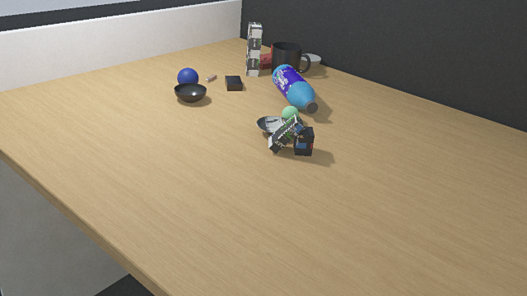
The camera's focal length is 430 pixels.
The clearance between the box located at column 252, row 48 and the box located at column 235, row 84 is 54 mm.
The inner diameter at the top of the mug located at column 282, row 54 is 86 mm.
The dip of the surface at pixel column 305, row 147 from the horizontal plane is 90°.
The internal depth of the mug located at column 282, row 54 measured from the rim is 83 mm.
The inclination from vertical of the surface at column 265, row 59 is 88°.
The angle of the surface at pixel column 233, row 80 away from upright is 88°.
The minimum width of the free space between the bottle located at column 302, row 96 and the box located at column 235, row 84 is 85 mm.
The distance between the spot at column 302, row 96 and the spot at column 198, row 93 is 269 mm.
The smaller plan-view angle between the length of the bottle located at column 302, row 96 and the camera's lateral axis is 73°.
